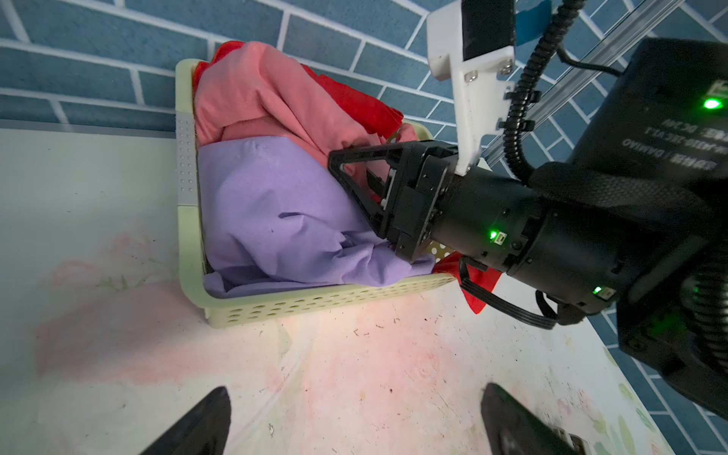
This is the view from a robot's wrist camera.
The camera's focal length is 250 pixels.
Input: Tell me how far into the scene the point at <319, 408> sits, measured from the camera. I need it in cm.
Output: 22.5 centimeters
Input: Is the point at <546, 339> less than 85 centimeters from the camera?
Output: yes
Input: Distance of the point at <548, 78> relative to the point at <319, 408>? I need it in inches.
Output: 25.9 inches
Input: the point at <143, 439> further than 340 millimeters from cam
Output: no
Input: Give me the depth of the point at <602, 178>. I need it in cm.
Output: 9.2 centimeters
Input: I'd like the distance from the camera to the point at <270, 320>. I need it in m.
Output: 0.237 meters
